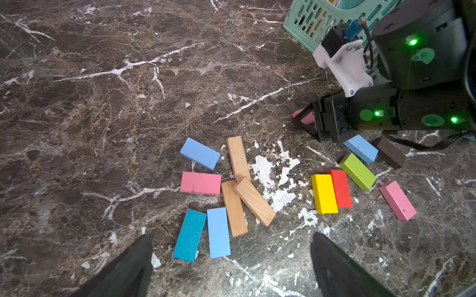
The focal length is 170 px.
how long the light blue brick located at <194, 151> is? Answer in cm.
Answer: 6.1
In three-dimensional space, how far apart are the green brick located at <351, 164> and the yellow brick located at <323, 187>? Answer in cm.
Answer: 7.5
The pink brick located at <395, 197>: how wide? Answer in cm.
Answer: 3.4
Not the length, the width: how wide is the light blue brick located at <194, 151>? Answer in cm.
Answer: 3.0
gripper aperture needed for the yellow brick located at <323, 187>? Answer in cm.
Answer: 3.5
